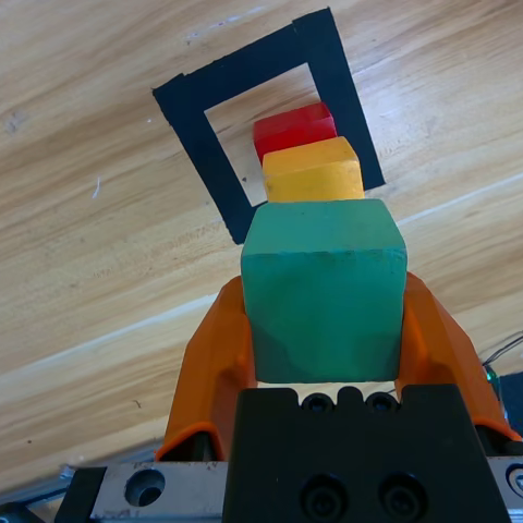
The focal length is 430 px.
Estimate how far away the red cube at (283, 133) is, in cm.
20.5
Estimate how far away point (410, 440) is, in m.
0.07
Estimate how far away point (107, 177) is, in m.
0.25
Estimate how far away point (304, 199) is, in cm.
18.1
